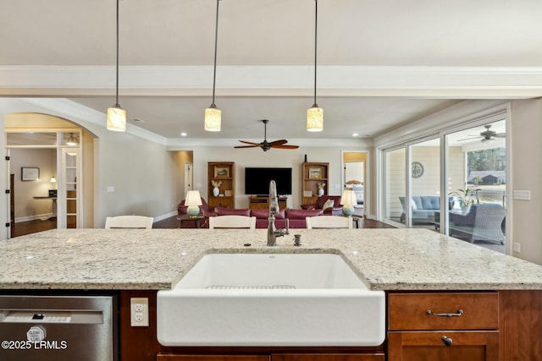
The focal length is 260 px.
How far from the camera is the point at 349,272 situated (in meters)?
1.23

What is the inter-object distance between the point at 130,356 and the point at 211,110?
1348mm

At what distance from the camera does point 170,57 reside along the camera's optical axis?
265cm

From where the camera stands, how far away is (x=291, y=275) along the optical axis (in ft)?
4.67

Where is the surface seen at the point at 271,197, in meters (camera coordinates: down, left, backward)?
(0.10, 0.00, -1.46)

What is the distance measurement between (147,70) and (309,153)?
557cm

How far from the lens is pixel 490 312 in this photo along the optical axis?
97cm

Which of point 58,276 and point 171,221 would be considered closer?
point 58,276

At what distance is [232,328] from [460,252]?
1239 mm

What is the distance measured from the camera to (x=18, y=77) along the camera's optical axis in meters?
2.81

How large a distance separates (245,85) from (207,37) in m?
0.67

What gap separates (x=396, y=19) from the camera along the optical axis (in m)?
2.02

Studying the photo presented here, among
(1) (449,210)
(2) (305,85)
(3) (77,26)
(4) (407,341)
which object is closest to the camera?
(4) (407,341)

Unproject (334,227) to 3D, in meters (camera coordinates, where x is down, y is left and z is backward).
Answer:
(0.42, -0.56, -2.29)

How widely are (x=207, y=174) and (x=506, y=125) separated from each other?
6.64 meters

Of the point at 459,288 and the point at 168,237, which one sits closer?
the point at 459,288

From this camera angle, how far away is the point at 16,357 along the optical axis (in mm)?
940

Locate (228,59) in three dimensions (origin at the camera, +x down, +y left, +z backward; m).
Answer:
(-1.25, 0.44, -2.67)

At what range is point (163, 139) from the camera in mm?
7496

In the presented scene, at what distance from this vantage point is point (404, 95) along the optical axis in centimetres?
285

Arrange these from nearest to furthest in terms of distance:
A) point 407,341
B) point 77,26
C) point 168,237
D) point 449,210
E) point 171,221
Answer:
1. point 407,341
2. point 168,237
3. point 77,26
4. point 449,210
5. point 171,221

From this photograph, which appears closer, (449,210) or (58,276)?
(58,276)

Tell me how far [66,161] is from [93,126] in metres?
0.96
